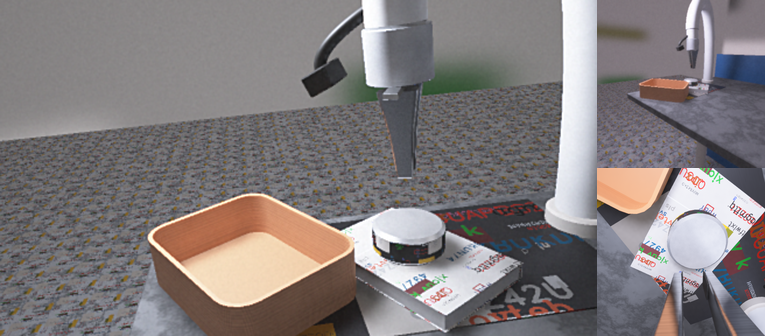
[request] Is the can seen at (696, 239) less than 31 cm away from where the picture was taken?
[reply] yep
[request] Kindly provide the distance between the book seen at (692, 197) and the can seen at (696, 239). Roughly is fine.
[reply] 6 cm
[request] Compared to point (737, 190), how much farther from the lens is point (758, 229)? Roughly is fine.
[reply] 5 cm
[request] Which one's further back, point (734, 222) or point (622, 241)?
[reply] point (622, 241)
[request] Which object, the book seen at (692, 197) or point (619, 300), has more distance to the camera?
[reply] point (619, 300)
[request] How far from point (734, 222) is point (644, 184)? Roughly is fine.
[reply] 14 cm
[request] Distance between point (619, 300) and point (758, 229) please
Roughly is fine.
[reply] 33 cm
